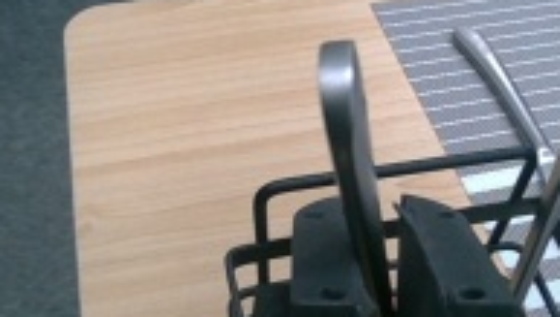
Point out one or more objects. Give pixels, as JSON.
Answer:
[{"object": "grey metal fork handle", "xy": [352, 178]}]

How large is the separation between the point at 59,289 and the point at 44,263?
55mm

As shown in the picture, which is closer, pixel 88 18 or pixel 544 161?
pixel 544 161

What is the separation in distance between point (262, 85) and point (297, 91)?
20 millimetres

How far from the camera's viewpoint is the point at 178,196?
315mm

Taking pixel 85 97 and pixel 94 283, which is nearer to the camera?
pixel 94 283

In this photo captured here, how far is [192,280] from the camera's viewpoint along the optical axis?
11.18 inches

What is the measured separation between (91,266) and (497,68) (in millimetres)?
249

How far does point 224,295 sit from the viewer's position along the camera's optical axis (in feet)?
0.915

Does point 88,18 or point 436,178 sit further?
point 88,18

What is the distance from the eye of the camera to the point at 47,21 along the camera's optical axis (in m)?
1.338

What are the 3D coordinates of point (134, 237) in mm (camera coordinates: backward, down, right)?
(-299, 38, -68)

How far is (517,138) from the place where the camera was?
13.41 inches

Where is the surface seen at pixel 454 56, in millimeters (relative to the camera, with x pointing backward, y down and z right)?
(-384, -61, 106)

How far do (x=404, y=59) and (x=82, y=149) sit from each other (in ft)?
0.631

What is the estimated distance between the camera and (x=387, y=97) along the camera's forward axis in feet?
1.187

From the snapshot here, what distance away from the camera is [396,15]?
1.341 ft

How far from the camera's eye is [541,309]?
27.2 cm
